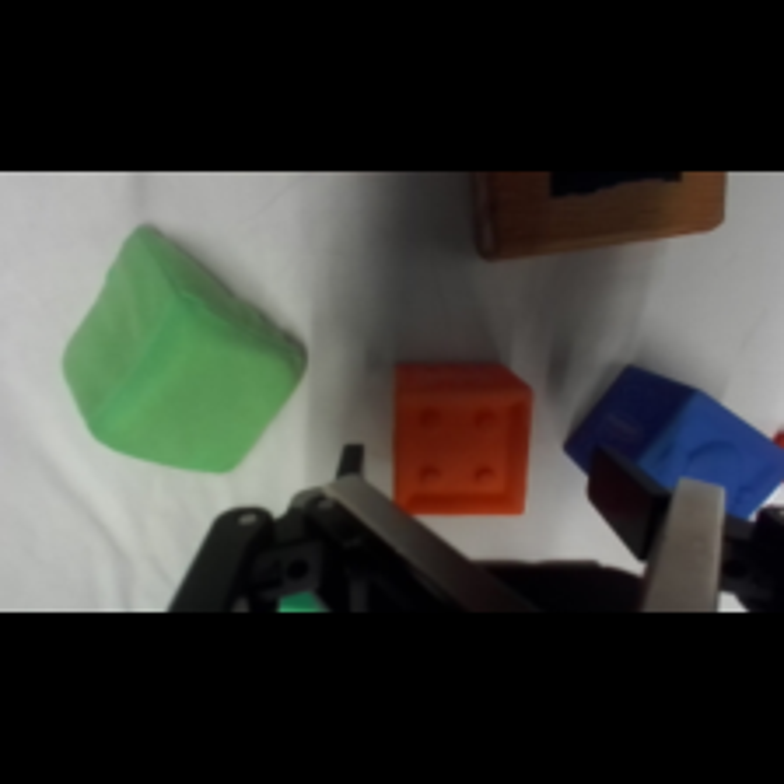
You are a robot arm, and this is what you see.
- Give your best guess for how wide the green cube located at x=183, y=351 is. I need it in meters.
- About 0.09 meters.
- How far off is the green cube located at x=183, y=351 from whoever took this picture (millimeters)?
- About 168 millimeters.
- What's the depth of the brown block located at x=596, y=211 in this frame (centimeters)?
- About 16 centimeters.
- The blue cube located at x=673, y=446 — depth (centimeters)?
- About 17 centimeters.
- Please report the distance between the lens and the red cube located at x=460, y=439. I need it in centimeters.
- About 17 centimeters.
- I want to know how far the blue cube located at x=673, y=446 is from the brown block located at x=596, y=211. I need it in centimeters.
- About 10 centimeters.
